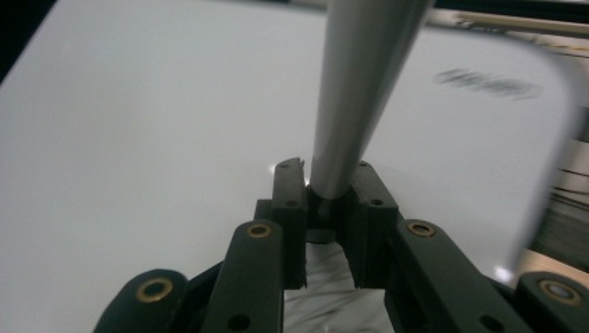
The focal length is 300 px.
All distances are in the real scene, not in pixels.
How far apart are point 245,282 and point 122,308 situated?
0.83 inches

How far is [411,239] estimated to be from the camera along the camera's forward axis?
0.226 ft

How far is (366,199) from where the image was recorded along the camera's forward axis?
80 mm

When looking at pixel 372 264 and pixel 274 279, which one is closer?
pixel 274 279

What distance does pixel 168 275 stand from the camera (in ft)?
0.198

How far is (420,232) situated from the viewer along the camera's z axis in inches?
2.86

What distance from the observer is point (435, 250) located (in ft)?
0.213

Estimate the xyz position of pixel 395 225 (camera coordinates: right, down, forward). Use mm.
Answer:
(26, 15, 76)

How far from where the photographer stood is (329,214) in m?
0.099

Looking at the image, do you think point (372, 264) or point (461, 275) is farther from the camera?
point (372, 264)

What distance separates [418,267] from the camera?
0.198 feet

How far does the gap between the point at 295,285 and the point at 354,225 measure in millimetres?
23

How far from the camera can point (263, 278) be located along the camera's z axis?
0.188 feet

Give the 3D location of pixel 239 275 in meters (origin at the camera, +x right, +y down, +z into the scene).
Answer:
(-0.010, 0.021, 0.058)

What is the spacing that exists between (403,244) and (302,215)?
26 millimetres

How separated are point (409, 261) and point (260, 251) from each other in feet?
0.105

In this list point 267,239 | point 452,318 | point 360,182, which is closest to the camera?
point 452,318
